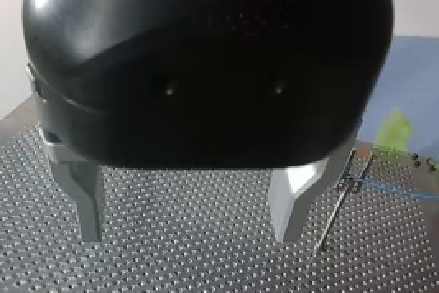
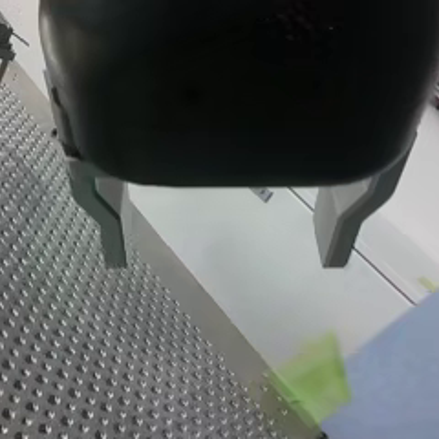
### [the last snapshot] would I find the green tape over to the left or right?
right

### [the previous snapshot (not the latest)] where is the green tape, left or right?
right

